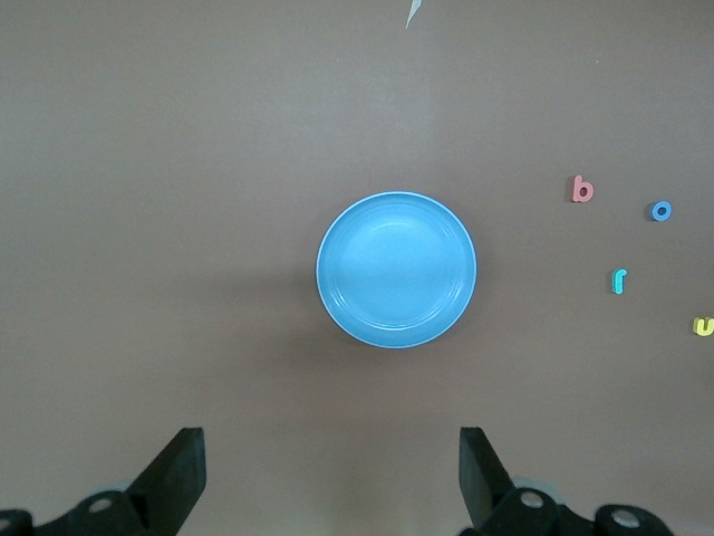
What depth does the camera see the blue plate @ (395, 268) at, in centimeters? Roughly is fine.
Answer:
55 cm
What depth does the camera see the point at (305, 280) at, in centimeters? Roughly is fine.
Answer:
56 cm
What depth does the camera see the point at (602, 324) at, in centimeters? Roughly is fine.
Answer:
58 cm
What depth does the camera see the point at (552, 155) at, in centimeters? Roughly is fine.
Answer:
53 cm
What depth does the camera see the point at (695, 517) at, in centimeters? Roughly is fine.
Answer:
65 cm
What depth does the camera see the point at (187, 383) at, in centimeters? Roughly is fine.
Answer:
58 cm
